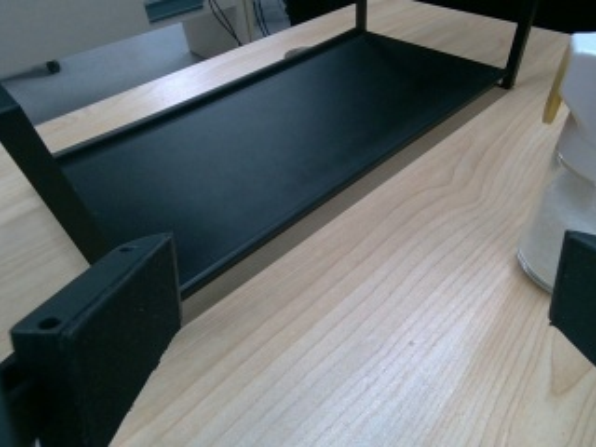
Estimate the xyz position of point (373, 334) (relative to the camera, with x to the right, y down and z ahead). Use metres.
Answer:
(0.037, 0.054, 0.196)

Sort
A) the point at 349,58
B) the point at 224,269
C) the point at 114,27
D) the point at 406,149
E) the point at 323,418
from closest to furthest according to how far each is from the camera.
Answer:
the point at 323,418
the point at 224,269
the point at 406,149
the point at 349,58
the point at 114,27

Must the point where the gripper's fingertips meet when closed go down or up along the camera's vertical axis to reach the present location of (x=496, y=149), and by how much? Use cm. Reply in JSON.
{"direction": "up", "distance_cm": 6.4}

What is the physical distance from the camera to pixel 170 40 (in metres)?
2.253

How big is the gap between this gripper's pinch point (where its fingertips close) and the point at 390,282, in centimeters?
11.4

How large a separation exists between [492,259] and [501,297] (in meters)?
0.026

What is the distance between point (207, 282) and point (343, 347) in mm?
83

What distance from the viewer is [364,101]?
359 millimetres

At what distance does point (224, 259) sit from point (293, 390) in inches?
3.34

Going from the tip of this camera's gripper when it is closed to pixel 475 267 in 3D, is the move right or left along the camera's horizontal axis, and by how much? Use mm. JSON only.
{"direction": "right", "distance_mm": 84}

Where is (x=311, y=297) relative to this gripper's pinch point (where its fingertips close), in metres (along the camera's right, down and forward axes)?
(-0.008, 0.032, 0.103)

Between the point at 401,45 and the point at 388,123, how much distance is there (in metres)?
0.180

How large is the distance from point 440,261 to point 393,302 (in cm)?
4.1

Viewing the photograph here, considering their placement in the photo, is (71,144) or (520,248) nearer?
(520,248)

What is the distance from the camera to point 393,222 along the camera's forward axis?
25.2 cm

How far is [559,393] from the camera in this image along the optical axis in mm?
168

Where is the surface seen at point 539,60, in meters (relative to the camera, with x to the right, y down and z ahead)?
(0.258, -0.174, 0.415)

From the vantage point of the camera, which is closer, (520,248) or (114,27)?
(520,248)

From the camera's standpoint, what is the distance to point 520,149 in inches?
11.80

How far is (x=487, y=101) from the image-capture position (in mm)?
357

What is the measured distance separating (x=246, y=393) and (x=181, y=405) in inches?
1.13

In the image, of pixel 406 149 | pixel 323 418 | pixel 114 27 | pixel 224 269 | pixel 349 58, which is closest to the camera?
pixel 323 418

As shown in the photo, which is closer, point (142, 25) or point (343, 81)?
point (343, 81)

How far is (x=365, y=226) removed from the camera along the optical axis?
9.89 inches

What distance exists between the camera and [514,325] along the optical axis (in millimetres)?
193

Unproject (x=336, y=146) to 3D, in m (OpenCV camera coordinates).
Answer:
(0.030, -0.059, 0.308)

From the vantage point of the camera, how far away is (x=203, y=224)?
0.845 ft
